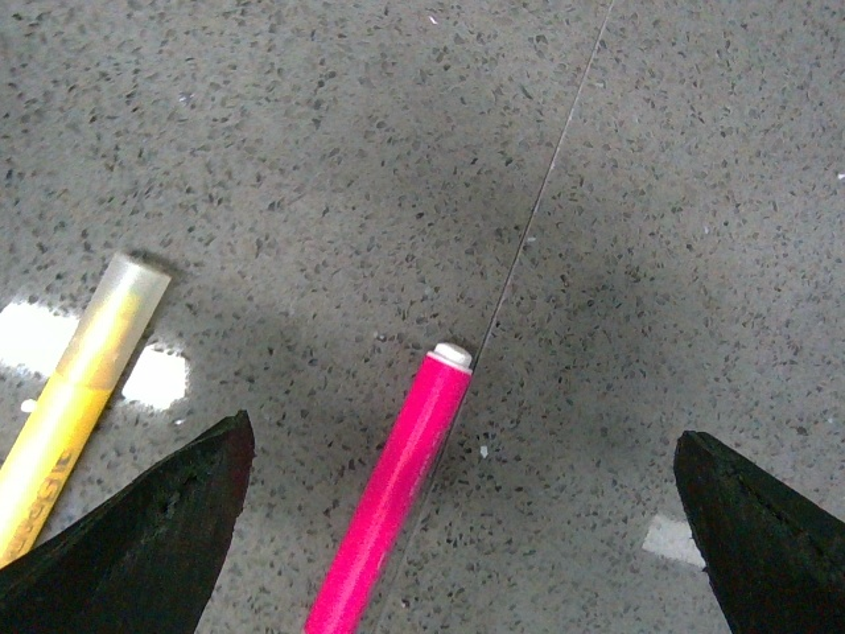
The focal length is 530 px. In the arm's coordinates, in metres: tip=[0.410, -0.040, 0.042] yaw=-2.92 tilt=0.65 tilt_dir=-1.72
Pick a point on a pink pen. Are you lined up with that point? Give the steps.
Pink pen: at (441, 382)
Spot straight below the gripper: (395, 411)
Error right in the image ≈ 0.012 m
Error up in the image ≈ 0.010 m
Image right, in the arm's axes = (cos(yaw), sin(yaw)) = (cos(-2.92), sin(-2.92)) = (-0.976, -0.220)
Image up, in the arm's axes = (-sin(yaw), cos(yaw)) = (0.220, -0.976)
Move = error right × image right + error up × image up = 0.012 × (-0.976, -0.220) + 0.010 × (0.220, -0.976) = (-0.010, -0.012) m
New position = tip + move = (0.410, -0.040) + (-0.010, -0.012) = (0.400, -0.052) m
Length of the move = √((-0.010)² + (-0.012)²) = 0.016 m
Lined up (within 0.02 m)? 0.016 < 0.02, so yes
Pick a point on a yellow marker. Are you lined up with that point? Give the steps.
Yellow marker: at (50, 441)
Spot straight below the gripper: (395, 411)
Error right in the image ≈ -0.089 m
Error up in the image ≈ -0.007 m
Image right, in the arm's axes = (cos(yaw), sin(yaw)) = (cos(-2.92), sin(-2.92)) = (-0.976, -0.220)
Image up, in the arm's axes = (-sin(yaw), cos(yaw)) = (0.220, -0.976)
Move = error right × image right + error up × image up = -0.089 × (-0.976, -0.220) + (-0.007) × (0.220, -0.976) = (0.085, 0.026) m
New position = tip + move = (0.410, -0.040) + (0.085, 0.026) = (0.495, -0.014) m
Length of the move = √(0.085² + 0.026²) = 0.089 m
Lined up (within 0.02 m)? 0.089 ≥ 0.02, so no
